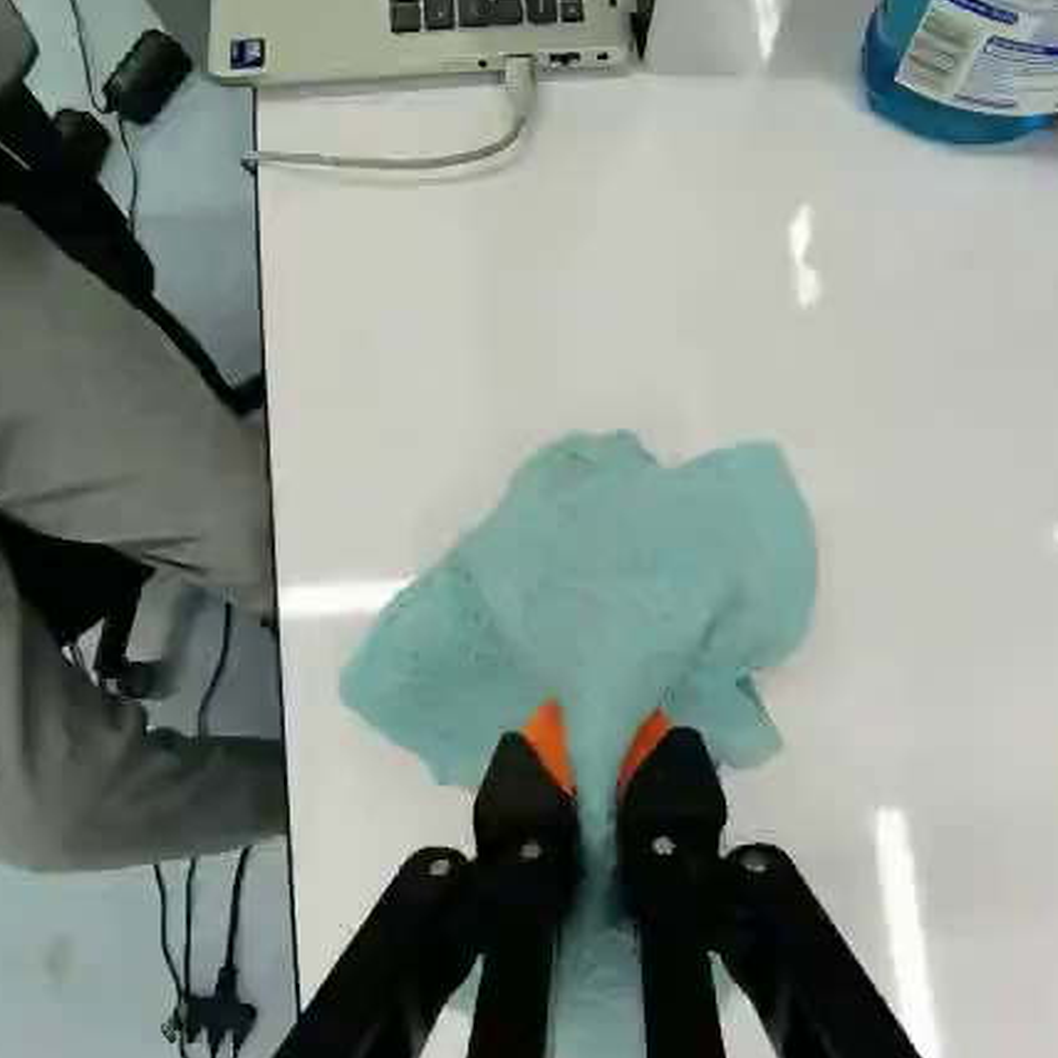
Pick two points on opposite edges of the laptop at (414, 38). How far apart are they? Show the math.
True span ≈ 21.6 cm
Edges: (211, 38), (630, 38)
Apparent span = 630 - 211 = 419 px
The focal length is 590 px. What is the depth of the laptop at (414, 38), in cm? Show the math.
Depth = focal length · true span / apparent span = 590 · 21.6 / 419 = 30.4 cm
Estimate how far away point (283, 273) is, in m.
0.293
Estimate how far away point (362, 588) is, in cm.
27.5
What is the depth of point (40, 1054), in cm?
94.5
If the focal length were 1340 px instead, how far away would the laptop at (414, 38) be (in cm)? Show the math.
Depth = focal length · true span / apparent span = 1340 · 21.6 / 419 = 69.1 cm
